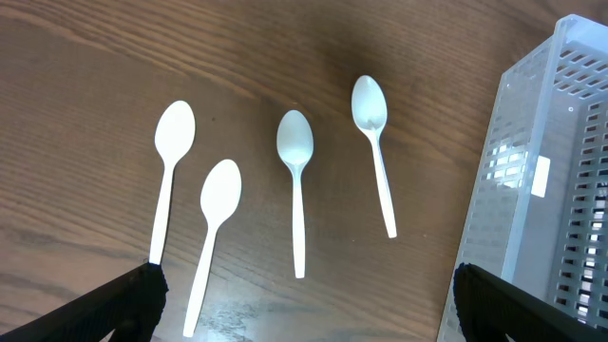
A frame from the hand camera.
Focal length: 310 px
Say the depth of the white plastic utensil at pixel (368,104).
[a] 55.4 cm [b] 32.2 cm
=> [b] 32.2 cm
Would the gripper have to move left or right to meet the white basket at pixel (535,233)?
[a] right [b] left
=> [a] right
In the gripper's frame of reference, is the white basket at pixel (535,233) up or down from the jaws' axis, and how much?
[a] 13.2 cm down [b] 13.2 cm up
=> [a] 13.2 cm down
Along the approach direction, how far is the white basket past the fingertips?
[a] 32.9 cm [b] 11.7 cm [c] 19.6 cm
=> [c] 19.6 cm
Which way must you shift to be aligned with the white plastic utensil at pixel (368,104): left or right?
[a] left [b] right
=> [b] right
